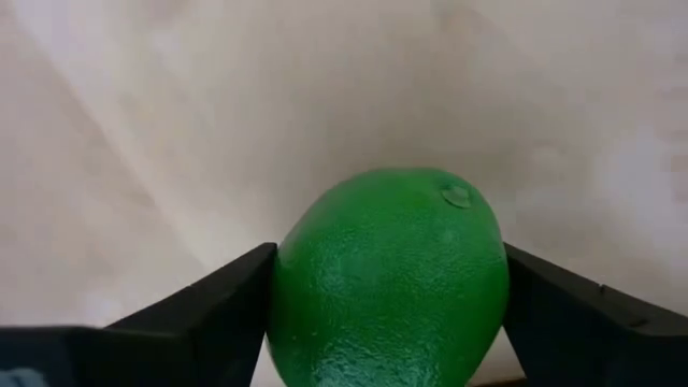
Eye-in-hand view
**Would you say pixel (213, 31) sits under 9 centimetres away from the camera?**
no

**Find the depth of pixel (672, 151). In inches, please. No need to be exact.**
about 4 inches

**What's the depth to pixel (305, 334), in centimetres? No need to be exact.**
about 8 centimetres

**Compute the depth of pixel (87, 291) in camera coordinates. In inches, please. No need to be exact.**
about 8 inches

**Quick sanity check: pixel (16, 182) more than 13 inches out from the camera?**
no

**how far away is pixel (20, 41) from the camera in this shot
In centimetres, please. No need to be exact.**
about 14 centimetres

